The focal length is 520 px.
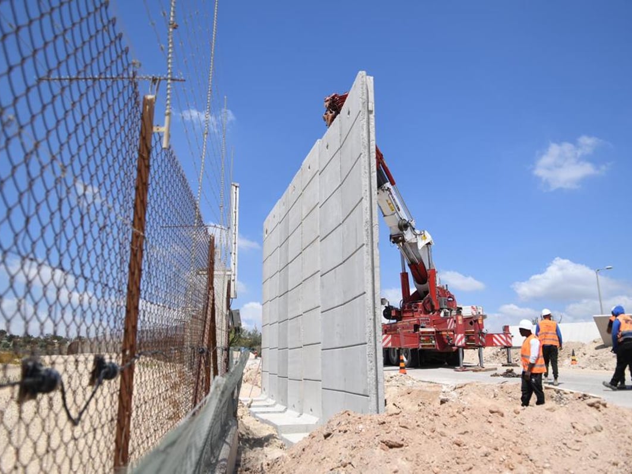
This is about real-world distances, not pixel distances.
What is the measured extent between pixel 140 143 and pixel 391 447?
3750mm

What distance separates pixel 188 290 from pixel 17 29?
3.71 m

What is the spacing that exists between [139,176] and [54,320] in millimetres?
1095

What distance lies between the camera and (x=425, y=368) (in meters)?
16.5

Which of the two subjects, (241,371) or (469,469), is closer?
(469,469)

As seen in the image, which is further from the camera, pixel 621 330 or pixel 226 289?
pixel 226 289

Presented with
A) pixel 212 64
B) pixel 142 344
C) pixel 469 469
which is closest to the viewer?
pixel 142 344

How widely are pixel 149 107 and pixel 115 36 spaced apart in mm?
491

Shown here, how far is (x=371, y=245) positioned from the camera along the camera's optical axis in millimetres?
6461

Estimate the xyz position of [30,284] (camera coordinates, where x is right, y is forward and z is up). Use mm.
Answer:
(-892, 1641, -148)

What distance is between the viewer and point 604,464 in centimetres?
448

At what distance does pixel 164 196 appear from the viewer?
11.7 ft

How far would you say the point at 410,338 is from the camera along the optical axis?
15392 mm

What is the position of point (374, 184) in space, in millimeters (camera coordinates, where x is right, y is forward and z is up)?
(739, 6578, 664)

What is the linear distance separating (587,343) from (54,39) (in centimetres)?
2243

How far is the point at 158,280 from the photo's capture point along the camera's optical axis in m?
3.60

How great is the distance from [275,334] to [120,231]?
10.8 m

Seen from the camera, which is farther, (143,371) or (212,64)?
(212,64)

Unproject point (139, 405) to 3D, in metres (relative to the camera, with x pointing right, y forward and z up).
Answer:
(-1.08, 3.21, -1.03)

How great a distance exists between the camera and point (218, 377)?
405 centimetres

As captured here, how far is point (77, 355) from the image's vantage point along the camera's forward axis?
2081mm

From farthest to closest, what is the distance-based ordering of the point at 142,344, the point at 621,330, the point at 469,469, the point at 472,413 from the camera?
the point at 621,330 > the point at 472,413 > the point at 469,469 > the point at 142,344

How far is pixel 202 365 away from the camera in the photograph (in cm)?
630
